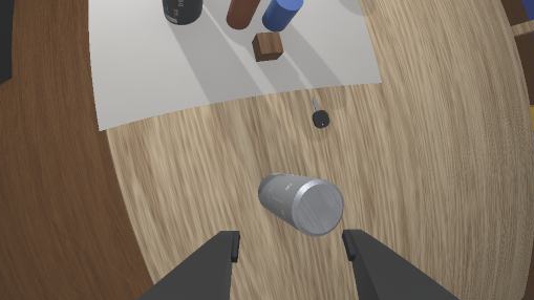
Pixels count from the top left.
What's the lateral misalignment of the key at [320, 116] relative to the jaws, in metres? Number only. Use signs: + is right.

+0.066

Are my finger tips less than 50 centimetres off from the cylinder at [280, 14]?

Yep

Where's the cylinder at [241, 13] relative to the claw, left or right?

left

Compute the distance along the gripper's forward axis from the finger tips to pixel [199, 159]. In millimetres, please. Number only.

215

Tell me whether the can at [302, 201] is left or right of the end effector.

right

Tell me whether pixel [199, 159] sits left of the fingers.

Yep

